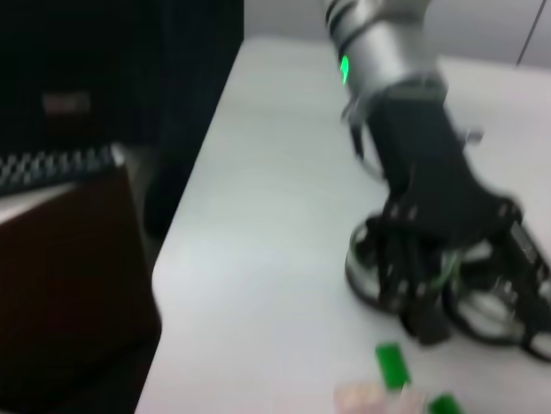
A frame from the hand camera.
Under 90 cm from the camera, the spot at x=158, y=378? yes
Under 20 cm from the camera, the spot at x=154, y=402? no
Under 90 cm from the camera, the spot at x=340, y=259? yes
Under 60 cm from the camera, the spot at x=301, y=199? yes
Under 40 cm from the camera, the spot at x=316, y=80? no
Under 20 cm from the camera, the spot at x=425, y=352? no
